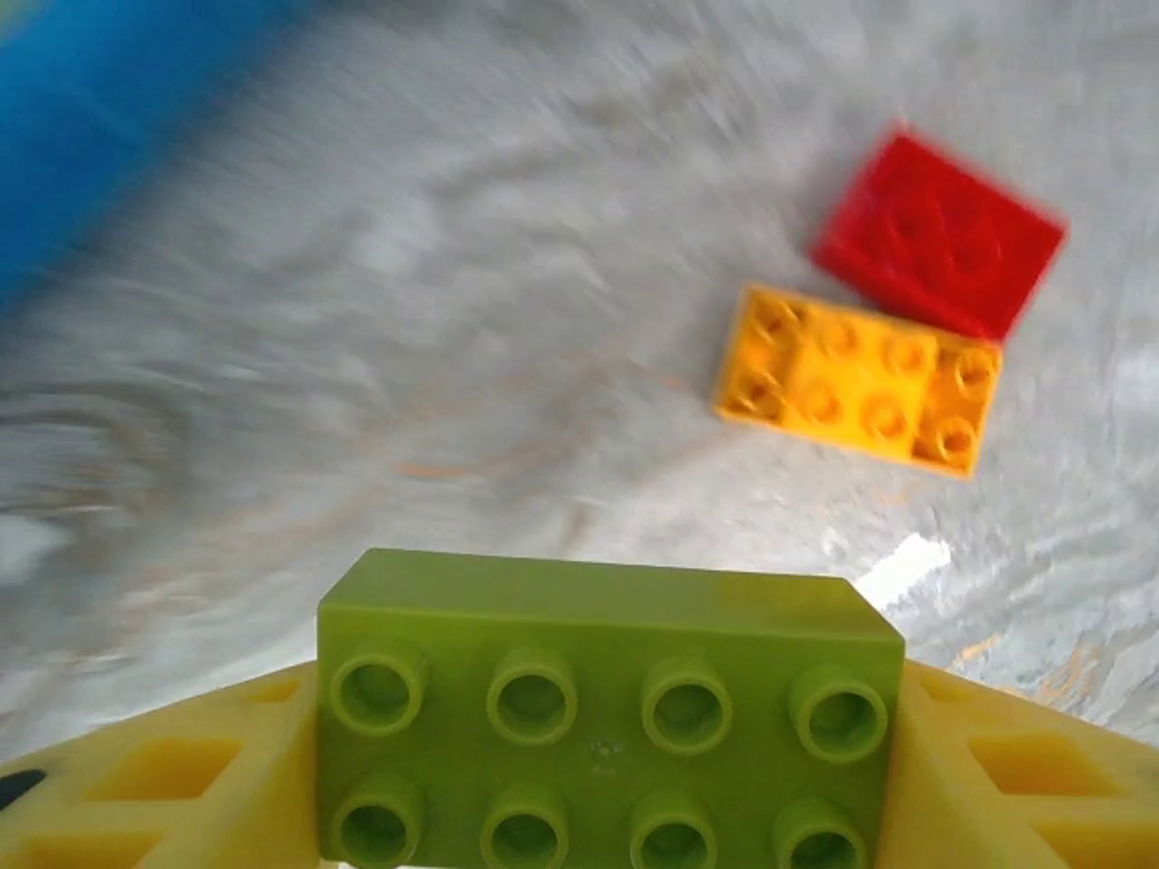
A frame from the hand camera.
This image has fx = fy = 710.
Were both items moved onto the same ray from the camera without changing their distances, which would be the occluded one, the red lego at (928, 236) or the lime green brick at (526, 714)?
the red lego

If a text caption were centered exactly between the lime green brick at (526, 714) and the orange lego at (888, 388), on which side of the caption would the orange lego at (888, 388) be: right or left?
right

After a horizontal flip of the image, would the lime green brick at (526, 714) sit on the right side of the orange lego at (888, 388)?
yes

If a gradient fades the image to black at its bottom edge, which of the lime green brick at (526, 714) or the orange lego at (888, 388) would be dimmed more?
the lime green brick

